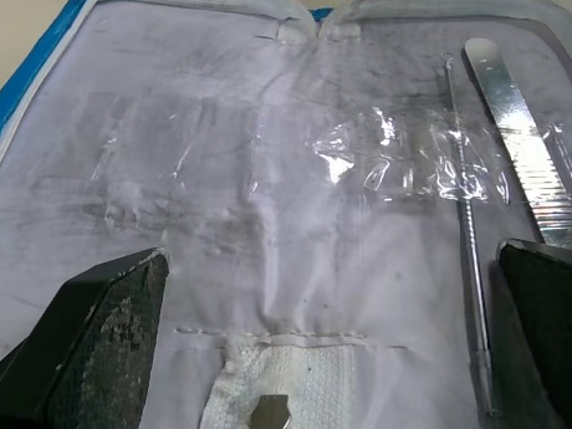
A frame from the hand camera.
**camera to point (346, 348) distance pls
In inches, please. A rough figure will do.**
Close to 4 in.

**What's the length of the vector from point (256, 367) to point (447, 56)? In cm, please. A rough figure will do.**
It comes to 12 cm.

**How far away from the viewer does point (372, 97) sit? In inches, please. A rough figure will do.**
Approximately 6 in.

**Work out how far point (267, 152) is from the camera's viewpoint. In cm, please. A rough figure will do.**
12 cm from the camera.

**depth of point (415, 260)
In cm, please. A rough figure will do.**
Maybe 10 cm.

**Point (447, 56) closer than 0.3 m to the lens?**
yes

